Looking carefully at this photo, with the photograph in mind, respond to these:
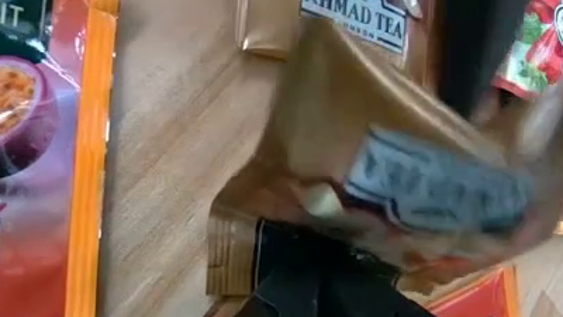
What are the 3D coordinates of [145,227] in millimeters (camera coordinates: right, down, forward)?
(-23, 12, 77)

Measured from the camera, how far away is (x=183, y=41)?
82 millimetres

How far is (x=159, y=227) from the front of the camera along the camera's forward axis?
0.256 feet

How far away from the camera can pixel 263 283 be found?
0.079 metres

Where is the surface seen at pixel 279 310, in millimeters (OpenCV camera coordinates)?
(0, 23, 69)

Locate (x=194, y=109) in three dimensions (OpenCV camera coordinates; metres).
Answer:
(-0.015, -0.009, 0.082)

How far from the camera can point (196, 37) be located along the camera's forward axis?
0.083 m

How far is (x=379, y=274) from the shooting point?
0.089 m

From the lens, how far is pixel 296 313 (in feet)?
0.223

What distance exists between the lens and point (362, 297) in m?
0.075

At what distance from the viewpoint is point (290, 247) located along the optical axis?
0.293 feet

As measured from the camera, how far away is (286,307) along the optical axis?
0.229ft
